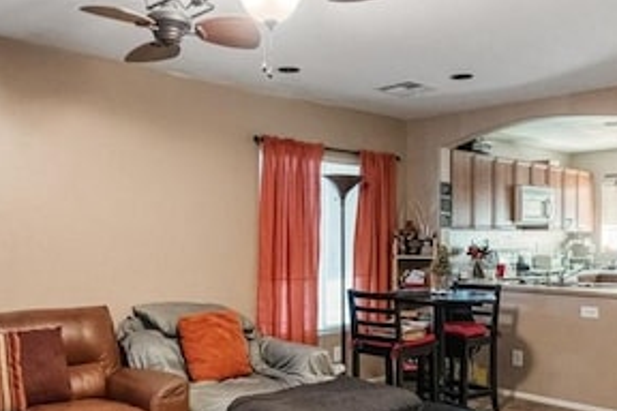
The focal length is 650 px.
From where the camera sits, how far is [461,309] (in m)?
5.07

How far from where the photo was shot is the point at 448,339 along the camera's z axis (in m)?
4.93

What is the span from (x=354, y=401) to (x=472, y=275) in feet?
10.5

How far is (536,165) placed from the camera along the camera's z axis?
24.5 ft

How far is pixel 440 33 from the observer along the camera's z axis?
3728 millimetres

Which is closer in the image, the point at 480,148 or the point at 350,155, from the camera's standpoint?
the point at 350,155

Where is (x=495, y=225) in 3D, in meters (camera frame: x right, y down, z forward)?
(1.95, 0.23, 6.80)

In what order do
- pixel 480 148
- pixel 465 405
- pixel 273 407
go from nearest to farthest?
pixel 273 407 < pixel 465 405 < pixel 480 148

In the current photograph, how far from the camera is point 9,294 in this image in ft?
12.2

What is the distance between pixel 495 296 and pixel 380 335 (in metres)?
1.06

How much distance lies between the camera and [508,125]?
5.70 meters

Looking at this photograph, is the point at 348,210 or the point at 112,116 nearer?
the point at 112,116

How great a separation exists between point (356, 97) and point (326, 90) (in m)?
0.35

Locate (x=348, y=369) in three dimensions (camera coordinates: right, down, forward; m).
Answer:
(0.33, 1.40, 5.36)

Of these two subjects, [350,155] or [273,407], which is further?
[350,155]

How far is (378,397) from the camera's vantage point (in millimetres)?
3472

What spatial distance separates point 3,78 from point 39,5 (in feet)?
2.31

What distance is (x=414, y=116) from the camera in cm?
627

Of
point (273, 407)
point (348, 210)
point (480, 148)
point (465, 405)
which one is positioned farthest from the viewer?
point (480, 148)

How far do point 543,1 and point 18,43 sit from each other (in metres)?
2.90

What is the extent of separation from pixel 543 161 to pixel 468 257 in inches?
88.5

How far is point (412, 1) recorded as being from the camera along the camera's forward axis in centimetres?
323

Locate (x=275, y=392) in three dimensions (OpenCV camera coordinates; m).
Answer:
(-0.19, 1.07, 3.59)
